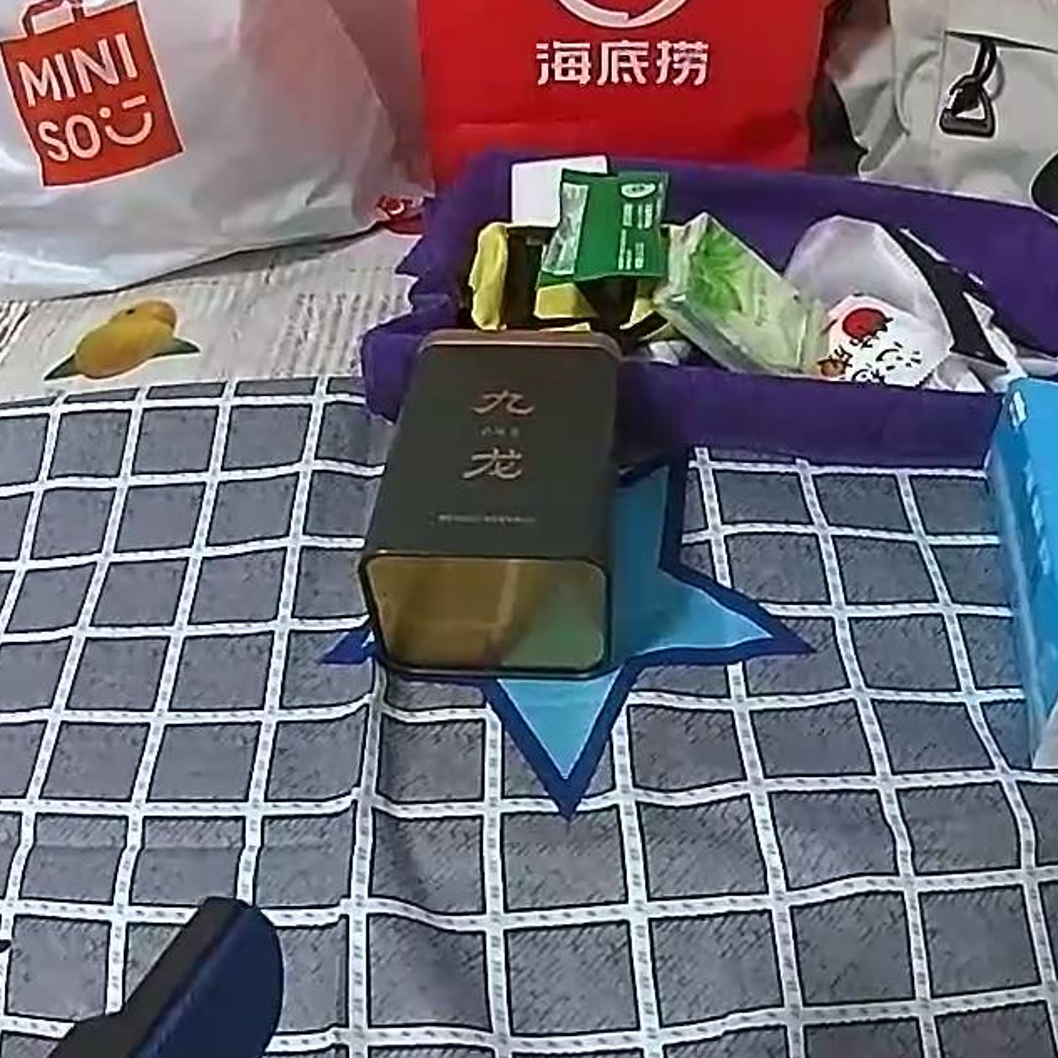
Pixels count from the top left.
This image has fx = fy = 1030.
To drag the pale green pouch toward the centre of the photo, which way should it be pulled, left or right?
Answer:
Left.
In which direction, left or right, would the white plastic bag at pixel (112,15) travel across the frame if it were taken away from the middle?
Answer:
Left.
